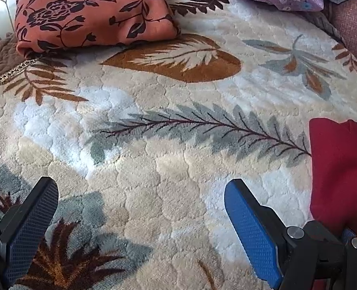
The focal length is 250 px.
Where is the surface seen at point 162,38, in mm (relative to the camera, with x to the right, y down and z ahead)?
(-19, -143, 313)

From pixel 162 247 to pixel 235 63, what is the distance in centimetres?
24.5

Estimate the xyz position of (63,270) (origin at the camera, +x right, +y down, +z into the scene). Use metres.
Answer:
(-0.079, 0.093, 0.149)

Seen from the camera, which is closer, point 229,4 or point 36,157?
point 36,157

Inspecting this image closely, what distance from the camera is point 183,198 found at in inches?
7.95

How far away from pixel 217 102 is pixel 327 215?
16.6 centimetres

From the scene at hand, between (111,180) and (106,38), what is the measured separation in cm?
18.9

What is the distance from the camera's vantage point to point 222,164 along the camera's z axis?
22.7cm

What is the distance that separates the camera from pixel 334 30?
390 millimetres

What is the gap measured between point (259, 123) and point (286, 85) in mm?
89

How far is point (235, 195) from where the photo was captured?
4.42 inches

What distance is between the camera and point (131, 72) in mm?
285

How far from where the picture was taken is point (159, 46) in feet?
1.042

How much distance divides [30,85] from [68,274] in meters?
0.222

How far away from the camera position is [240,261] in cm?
17.5

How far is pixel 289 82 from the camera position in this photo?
309 mm

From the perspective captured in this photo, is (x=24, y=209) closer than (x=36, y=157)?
Yes

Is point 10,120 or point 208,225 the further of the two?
point 10,120

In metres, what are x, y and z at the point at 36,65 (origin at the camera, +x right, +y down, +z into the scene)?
(-0.187, -0.104, 0.276)

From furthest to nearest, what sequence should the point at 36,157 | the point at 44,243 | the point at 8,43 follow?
the point at 8,43 → the point at 36,157 → the point at 44,243

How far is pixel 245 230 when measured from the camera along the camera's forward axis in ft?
0.321

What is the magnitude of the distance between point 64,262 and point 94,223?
40 mm

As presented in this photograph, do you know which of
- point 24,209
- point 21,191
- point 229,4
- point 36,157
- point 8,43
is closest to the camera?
point 24,209
